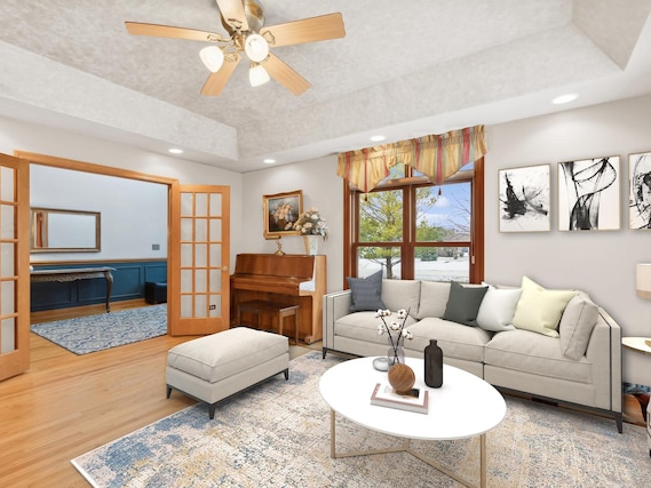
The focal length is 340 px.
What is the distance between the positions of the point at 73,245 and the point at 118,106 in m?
4.00

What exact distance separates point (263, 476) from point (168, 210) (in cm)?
383

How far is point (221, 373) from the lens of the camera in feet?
8.12

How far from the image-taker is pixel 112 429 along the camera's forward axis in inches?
88.6

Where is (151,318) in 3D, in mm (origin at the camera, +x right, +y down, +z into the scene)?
(-2918, 1244, 5516)

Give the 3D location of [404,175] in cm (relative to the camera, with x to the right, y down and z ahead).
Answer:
(95, -83, 410)

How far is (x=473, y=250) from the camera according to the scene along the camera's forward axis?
3699mm

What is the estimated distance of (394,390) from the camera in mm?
1925

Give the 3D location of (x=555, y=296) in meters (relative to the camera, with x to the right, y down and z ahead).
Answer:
(1.90, 0.44, 2.86)

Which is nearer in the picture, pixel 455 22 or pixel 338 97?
pixel 455 22

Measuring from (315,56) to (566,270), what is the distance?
2.96 meters

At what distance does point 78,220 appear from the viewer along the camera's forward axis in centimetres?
613

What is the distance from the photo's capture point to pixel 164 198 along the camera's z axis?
7.51m

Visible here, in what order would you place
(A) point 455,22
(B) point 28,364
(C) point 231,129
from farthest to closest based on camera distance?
(C) point 231,129 > (B) point 28,364 > (A) point 455,22

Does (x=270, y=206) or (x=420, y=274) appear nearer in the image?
(x=420, y=274)

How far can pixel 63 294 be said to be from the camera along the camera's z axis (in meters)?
5.71

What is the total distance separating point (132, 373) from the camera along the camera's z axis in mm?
3232

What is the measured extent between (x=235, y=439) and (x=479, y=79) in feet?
11.1

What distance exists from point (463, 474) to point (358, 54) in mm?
3046

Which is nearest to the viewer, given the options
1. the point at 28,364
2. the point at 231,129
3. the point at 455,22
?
the point at 455,22

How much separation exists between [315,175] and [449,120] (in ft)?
6.43

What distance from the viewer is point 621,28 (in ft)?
6.98
